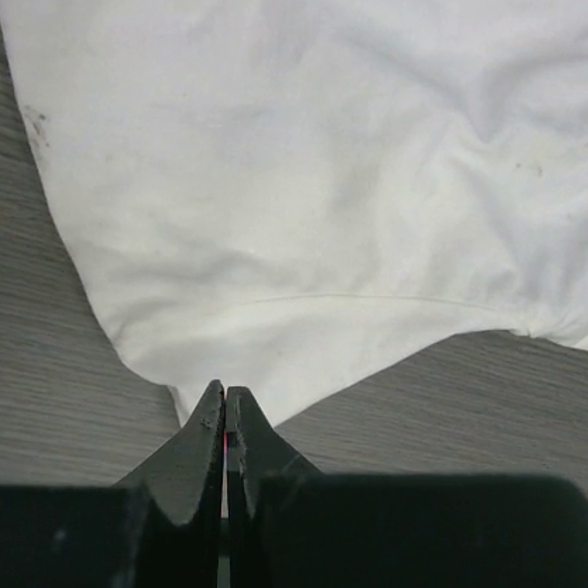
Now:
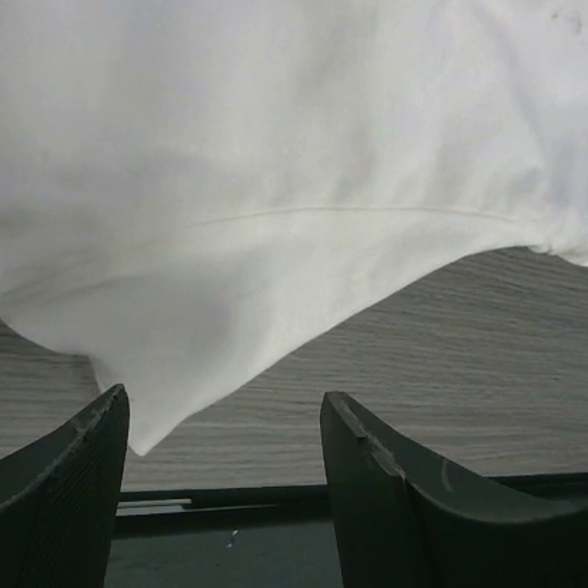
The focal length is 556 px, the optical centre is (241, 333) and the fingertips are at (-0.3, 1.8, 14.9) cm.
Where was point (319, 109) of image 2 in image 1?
[341, 227]
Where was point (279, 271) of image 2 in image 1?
[310, 339]
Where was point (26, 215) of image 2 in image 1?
[141, 290]
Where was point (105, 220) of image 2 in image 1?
[191, 296]
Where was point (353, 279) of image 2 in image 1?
[366, 349]
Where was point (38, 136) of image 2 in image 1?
[153, 240]
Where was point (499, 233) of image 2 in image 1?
[482, 318]
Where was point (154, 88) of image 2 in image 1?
[229, 211]
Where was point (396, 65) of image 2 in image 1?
[396, 198]
